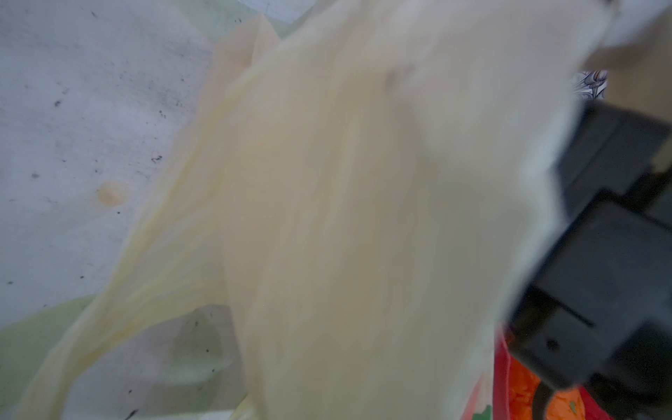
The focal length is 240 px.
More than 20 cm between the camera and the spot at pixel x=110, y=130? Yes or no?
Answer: no
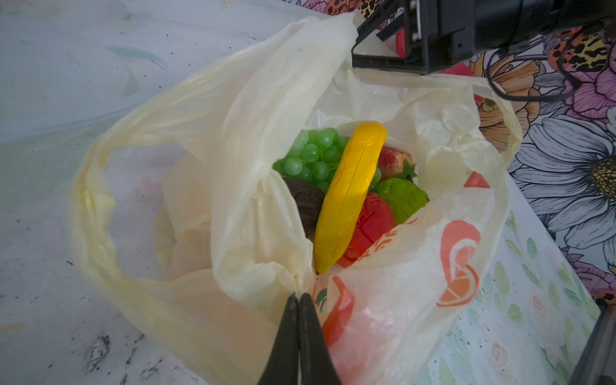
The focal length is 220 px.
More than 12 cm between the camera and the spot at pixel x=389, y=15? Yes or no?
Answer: yes
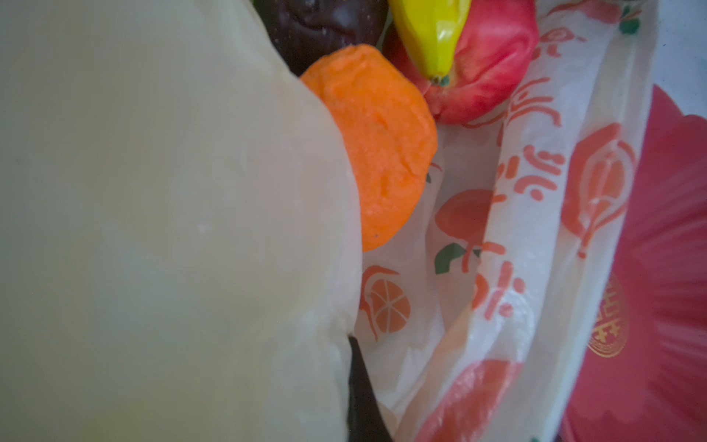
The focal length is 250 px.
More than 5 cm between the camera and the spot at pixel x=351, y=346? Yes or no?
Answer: yes
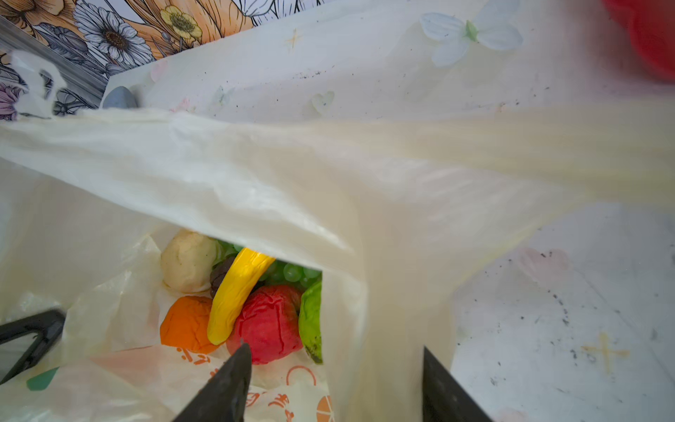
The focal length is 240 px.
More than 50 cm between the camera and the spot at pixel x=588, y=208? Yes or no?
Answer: no
